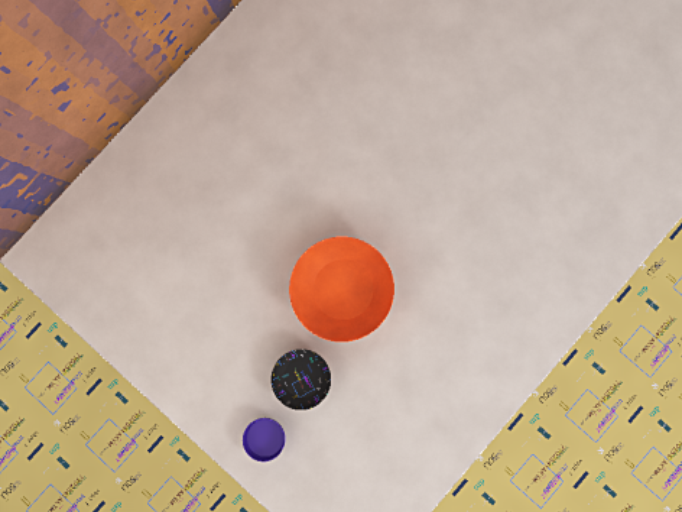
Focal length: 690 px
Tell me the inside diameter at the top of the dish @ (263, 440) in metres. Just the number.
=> 0.063
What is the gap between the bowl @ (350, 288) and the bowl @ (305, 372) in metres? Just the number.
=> 0.031
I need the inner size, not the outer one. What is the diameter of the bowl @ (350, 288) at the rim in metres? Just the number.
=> 0.158
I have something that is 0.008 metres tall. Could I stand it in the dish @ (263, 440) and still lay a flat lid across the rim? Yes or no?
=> Yes.
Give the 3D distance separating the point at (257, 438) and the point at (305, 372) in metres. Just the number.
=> 0.126
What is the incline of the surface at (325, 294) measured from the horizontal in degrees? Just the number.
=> 0
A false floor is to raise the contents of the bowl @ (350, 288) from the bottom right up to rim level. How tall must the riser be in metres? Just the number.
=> 0.053
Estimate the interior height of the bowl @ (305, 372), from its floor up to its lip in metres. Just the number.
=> 0.026
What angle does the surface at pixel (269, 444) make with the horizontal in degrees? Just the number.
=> 1
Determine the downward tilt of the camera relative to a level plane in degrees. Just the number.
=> 85
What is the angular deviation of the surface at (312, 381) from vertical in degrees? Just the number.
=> 89
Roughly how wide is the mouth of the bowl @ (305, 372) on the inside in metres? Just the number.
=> 0.091
